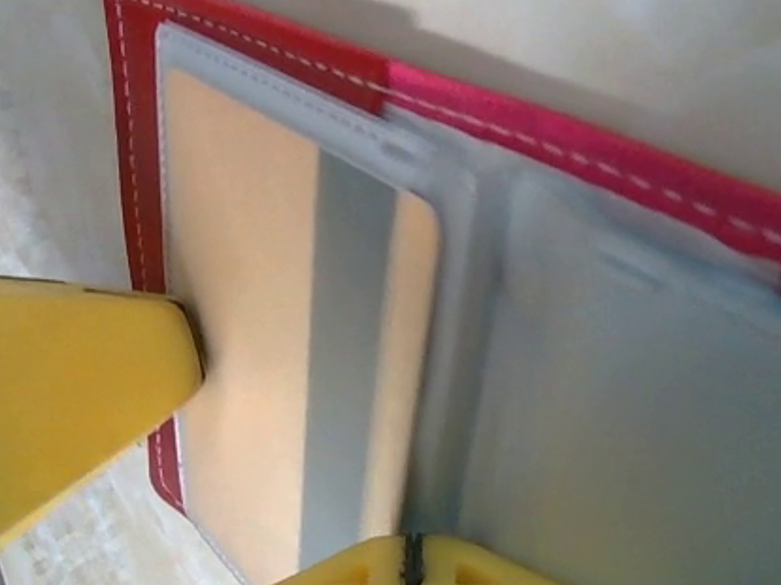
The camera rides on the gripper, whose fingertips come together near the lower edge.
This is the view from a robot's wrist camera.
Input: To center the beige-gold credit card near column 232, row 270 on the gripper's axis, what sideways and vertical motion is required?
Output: 28 millimetres left, 27 millimetres up
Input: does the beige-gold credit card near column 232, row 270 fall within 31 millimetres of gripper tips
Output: Nope
